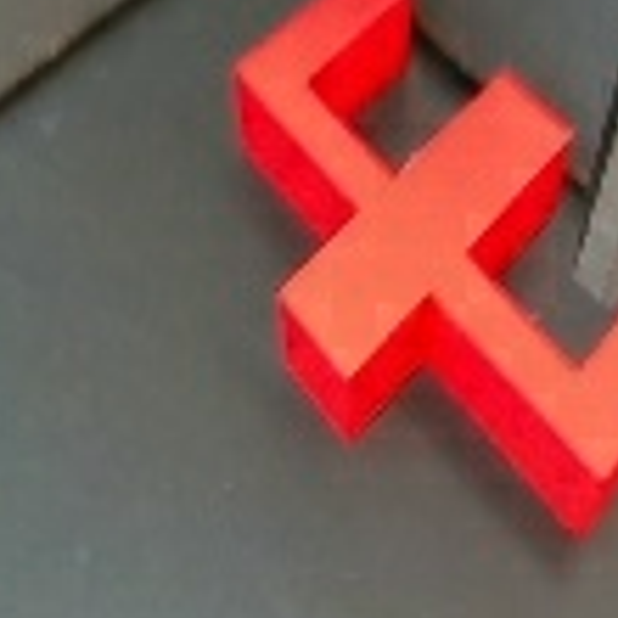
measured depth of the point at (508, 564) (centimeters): 25.2
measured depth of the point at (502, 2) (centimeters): 31.4
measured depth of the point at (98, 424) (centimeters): 27.6
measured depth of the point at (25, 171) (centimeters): 31.9
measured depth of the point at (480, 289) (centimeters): 25.6
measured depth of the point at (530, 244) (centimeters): 29.7
